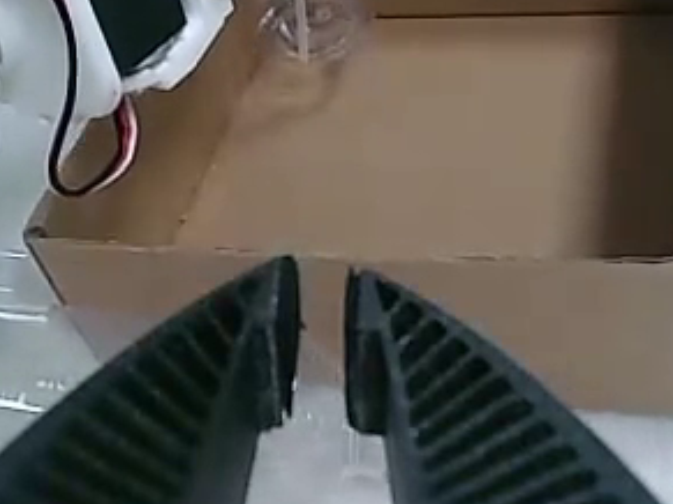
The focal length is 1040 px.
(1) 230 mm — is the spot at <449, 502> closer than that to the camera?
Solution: yes
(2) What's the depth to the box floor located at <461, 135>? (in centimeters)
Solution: About 34.7 cm.
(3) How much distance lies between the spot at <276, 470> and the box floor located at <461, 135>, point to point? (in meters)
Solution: That's roughly 0.146 m.
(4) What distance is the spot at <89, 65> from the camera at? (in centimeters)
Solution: It's about 21.2 cm away.
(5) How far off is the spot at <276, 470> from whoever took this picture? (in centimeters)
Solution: That's 24.5 cm.
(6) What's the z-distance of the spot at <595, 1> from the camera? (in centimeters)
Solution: 37.0 cm.
